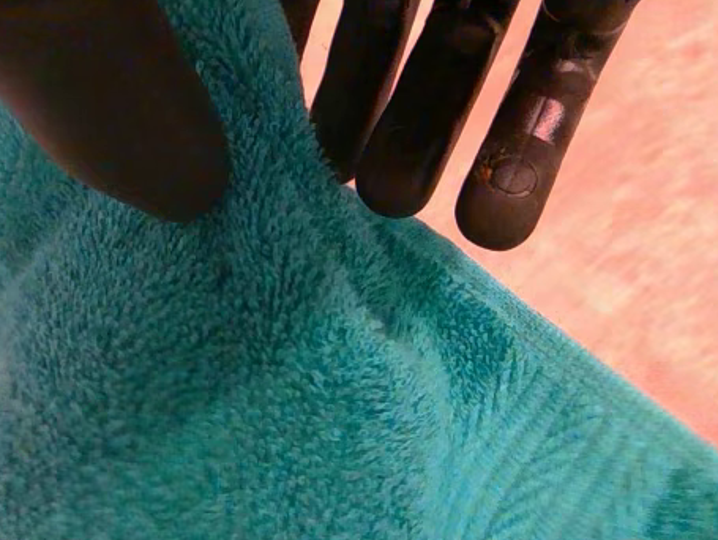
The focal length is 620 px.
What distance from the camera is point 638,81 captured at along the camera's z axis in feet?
1.89

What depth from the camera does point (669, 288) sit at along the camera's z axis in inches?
23.19

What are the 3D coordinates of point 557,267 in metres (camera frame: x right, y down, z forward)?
(0.194, -0.003, 0.630)

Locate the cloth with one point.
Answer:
(280, 442)

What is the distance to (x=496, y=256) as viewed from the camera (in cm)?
65.6

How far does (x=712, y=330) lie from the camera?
22.82 inches

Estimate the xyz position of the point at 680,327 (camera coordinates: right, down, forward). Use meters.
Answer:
(0.289, 0.051, 0.590)

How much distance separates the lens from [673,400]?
23.74 inches

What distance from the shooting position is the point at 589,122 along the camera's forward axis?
23.54 inches

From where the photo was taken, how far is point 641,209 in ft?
1.94

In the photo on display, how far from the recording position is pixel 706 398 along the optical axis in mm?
591
